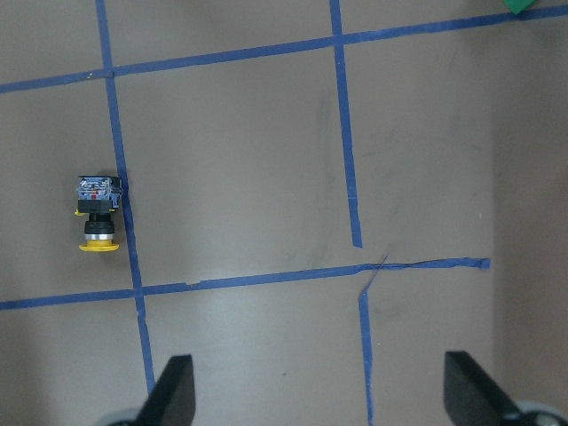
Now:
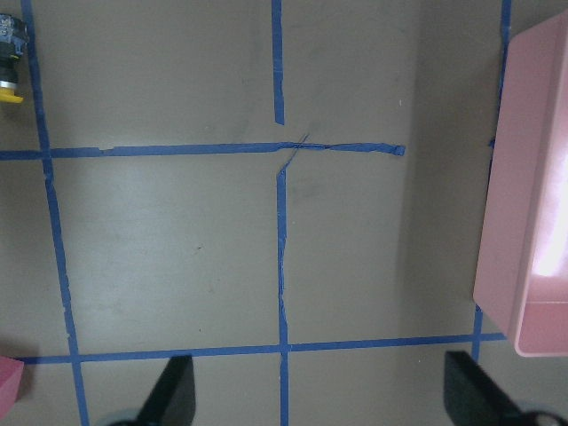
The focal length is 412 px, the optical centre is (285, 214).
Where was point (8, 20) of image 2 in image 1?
[107, 181]
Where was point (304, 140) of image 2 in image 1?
[384, 261]
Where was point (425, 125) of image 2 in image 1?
[509, 236]
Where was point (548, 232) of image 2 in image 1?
out of view
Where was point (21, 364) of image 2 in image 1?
out of view
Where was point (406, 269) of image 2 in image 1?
[506, 387]
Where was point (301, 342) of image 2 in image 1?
out of view
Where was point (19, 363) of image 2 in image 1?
out of view
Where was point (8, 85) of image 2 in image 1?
[107, 237]
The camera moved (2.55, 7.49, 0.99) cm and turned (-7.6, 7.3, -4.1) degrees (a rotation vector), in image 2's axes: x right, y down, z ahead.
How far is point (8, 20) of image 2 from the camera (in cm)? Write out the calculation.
Match in image 1: (107, 181)
Lens distortion: small
Without the rotation = (107, 181) rotated by (7.6, -7.3, 4.1) degrees = (41, 105)
Shift in y = 105 − 20 = 85 px
Pixels from centre = 105 − 214 = -109 px
Depth = (focal length × move down − pixels from centre × move ahead) / shift = (412 × 7.49 − (-109) × 0.99) / 85 = (3085.88 − (-107.91)) / 85 = 3193.79 / 85 = 37.6 cm
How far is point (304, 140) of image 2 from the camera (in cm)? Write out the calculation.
Match in image 1: (384, 261)
Lens distortion: small
Without the rotation = (384, 261) rotated by (7.6, -7.3, 4.1) degrees = (328, 211)
Shift in y = 211 − 140 = 71 px
Pixels from centre = 211 − 214 = -3 px
Depth = (focal length × move down − pixels from centre × move ahead) / shift = (412 × 7.49 − (-3) × 0.99) / 71 = (3085.88 − (-2.97)) / 71 = 3088.85 / 71 = 43.5 cm
